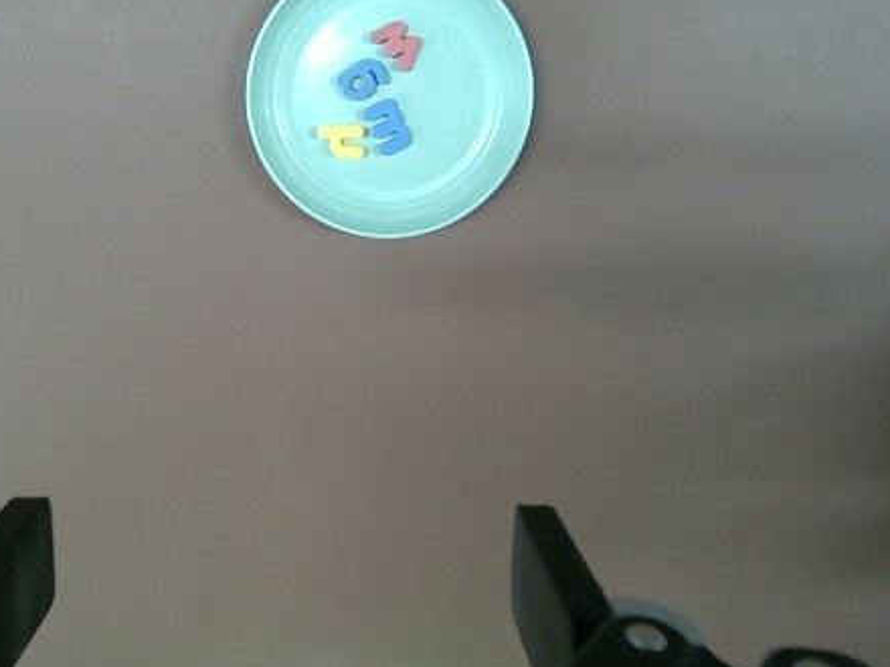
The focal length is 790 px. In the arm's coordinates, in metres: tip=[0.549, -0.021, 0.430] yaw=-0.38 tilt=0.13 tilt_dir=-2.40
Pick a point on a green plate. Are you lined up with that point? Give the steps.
Green plate: pixel (490, 158)
Spot straight below the gripper: (350, 216)
Error right in the image: about 0.101 m
Error up in the image: about 0.041 m
Image right, in the arm's axes = (cos(yaw), sin(yaw)) = (cos(-0.38), sin(-0.38)) = (0.929, -0.371)
Image up, in the arm's axes = (-sin(yaw), cos(yaw)) = (0.371, 0.929)
Move = error right * image right + error up * image up = 0.101 * (0.929, -0.371) + 0.041 * (0.371, 0.929) = (0.109, 0.001) m
Target = tip + move = (0.549, -0.021) + (0.109, 0.001) = (0.658, -0.020) m
Length of the move = sqrt(0.109^2 + 0.001^2) = 0.109 m
Lined up (within 0.02 m)? 0.109 >= 0.02, so no
